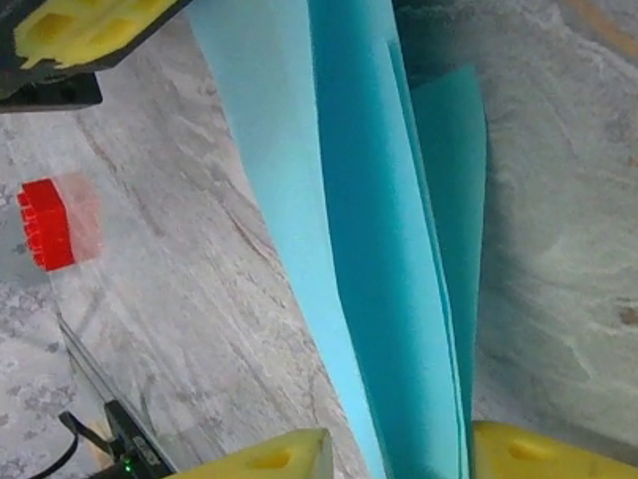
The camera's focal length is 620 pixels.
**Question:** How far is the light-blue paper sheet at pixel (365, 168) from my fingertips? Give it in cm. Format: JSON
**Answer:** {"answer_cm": 4.5}

